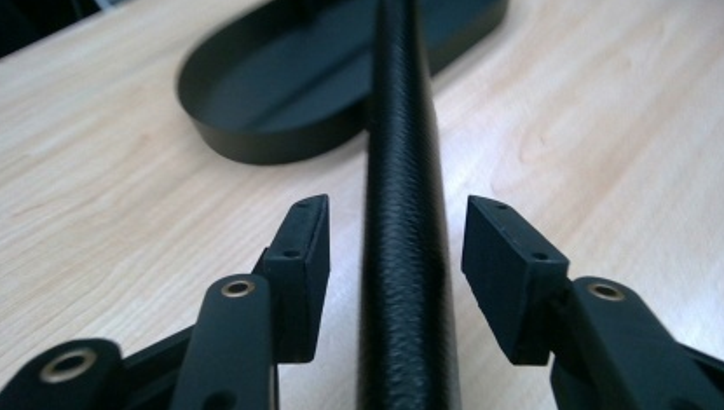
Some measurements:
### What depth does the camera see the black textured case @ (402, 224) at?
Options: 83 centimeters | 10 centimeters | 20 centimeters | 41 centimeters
10 centimeters

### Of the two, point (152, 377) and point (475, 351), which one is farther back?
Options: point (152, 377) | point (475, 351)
point (475, 351)

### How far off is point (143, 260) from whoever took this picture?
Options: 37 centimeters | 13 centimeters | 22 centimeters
22 centimeters

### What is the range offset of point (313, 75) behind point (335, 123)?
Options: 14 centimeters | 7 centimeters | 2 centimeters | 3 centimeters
7 centimeters

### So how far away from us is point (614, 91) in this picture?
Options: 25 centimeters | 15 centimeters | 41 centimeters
25 centimeters

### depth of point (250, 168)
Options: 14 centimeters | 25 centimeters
25 centimeters

